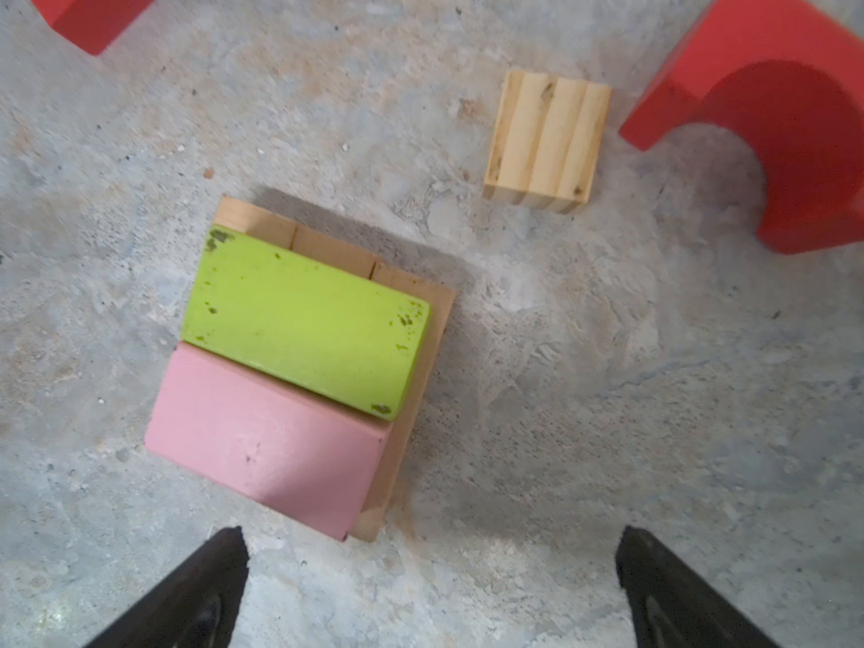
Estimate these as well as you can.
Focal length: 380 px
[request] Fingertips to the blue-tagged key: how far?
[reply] No blue-tagged key visible
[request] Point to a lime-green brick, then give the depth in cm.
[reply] x=304, y=324, 9.8 centimetres
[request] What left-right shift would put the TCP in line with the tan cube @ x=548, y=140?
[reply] 3.4 centimetres right
